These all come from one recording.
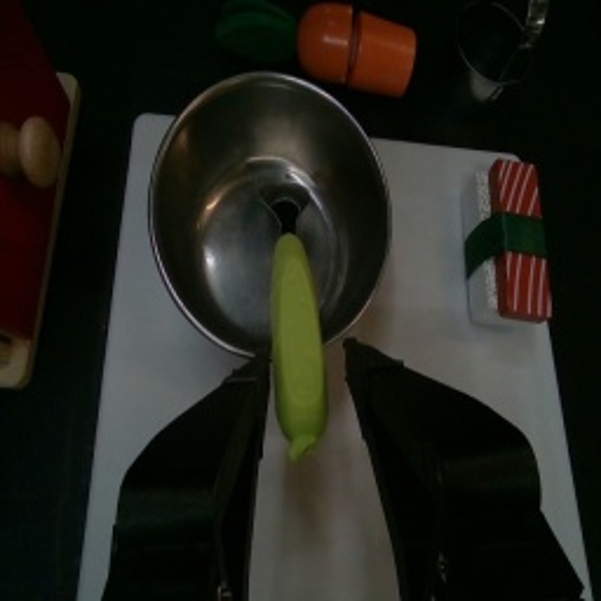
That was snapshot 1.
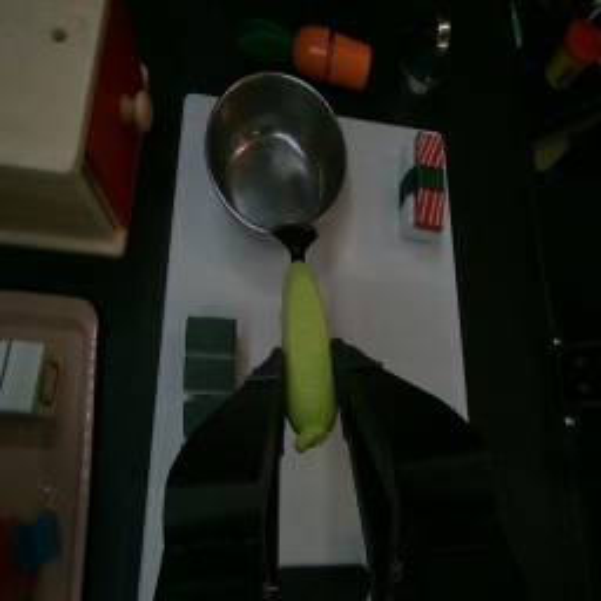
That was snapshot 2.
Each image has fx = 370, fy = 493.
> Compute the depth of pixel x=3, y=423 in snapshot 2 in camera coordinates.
Approximately 273 millimeters.
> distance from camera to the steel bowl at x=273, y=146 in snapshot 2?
The camera is 353 millimeters from the steel bowl at x=273, y=146 in snapshot 2.
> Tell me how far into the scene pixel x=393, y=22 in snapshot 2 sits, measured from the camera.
I'd say 419 millimeters.
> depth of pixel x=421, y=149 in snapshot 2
Roughly 349 millimeters.
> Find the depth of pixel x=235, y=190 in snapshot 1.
224 millimeters or so.
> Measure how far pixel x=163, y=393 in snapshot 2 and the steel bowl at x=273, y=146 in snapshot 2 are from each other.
~196 millimeters
